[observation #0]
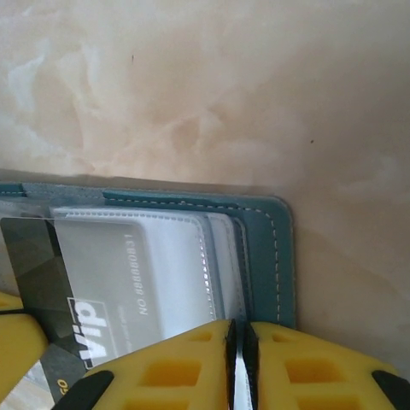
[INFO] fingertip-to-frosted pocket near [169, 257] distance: 30 mm.
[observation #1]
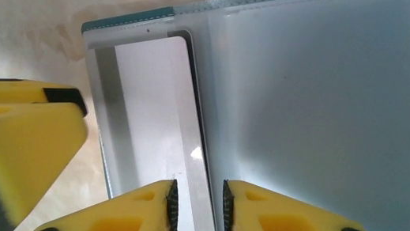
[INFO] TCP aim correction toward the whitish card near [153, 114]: Left 19 mm; up 2 mm.
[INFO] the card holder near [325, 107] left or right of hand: Right.
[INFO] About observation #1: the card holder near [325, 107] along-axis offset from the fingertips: 14 mm.
